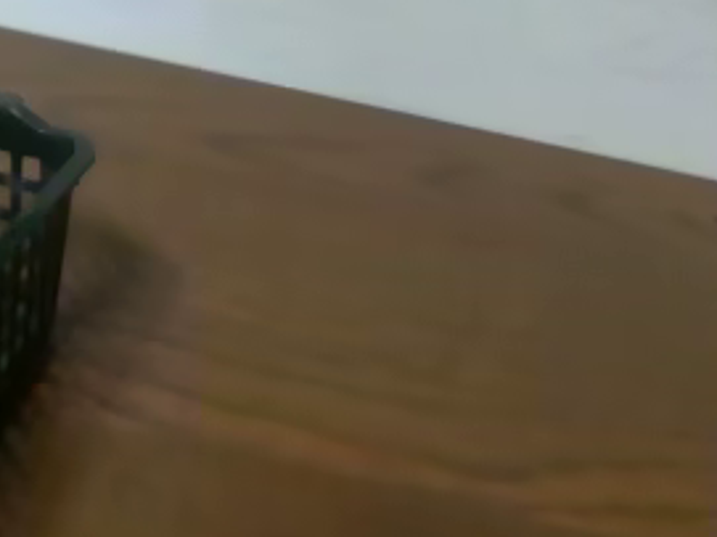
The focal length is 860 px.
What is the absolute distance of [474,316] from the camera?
1.400 ft

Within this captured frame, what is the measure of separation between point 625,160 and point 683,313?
0.596ft

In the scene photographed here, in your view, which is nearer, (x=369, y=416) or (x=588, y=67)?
(x=369, y=416)

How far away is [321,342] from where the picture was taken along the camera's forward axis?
0.389 m

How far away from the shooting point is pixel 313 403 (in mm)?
356

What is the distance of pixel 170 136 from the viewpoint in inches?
20.74

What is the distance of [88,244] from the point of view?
420 millimetres

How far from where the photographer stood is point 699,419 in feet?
1.280

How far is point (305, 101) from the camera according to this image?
60.3 cm

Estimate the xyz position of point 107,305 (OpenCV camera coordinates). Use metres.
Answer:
(-0.112, 0.016, 0.384)

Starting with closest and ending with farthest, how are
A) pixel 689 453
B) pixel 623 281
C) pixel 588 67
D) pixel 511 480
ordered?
pixel 511 480, pixel 689 453, pixel 623 281, pixel 588 67

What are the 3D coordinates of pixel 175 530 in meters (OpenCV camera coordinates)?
(-0.061, 0.088, 0.294)

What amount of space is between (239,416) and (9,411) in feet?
0.281

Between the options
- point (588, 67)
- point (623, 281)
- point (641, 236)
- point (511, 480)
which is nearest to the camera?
point (511, 480)

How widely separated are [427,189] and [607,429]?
206 millimetres

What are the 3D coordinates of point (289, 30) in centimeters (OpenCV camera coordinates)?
(-4.7, -16.3, 58.1)

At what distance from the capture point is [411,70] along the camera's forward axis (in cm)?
58.7

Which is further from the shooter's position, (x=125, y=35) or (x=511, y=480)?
(x=125, y=35)

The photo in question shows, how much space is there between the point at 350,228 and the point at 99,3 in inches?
10.42

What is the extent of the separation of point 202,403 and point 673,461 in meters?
0.197

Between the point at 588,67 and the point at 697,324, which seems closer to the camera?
the point at 697,324

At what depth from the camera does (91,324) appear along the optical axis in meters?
0.372

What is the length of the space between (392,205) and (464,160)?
8.9cm
